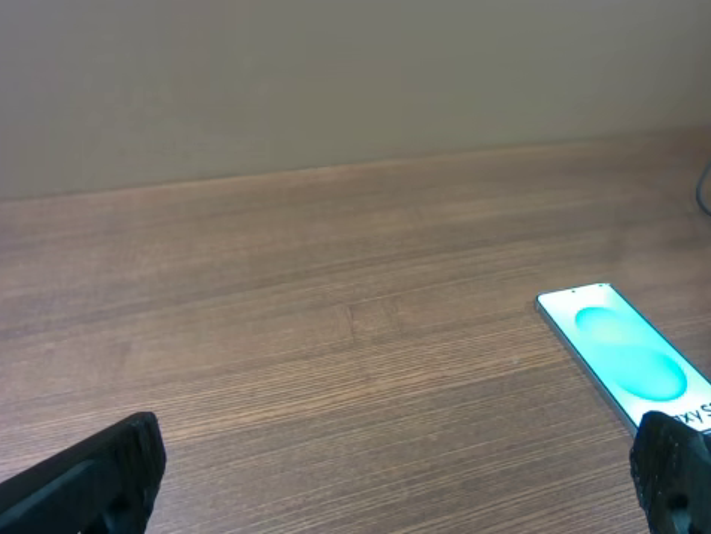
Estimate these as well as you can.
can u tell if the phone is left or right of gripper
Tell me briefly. right
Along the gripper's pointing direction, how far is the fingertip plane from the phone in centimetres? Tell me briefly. Approximately 18.1 centimetres.
